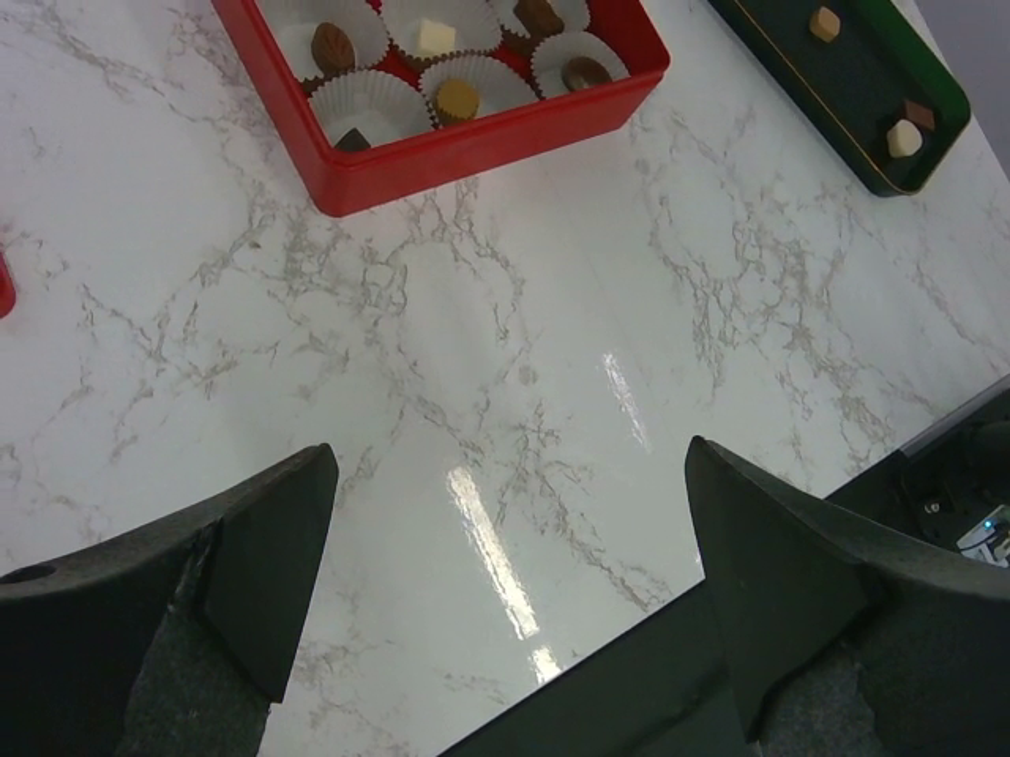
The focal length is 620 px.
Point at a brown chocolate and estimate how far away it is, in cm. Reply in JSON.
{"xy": [332, 46], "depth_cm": 37.6}
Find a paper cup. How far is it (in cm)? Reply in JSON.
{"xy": [556, 51], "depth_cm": 42.8}
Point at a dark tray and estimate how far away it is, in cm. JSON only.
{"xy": [854, 82], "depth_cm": 57.0}
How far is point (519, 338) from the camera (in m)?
0.395
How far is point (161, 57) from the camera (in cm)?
35.5
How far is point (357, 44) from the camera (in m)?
0.384
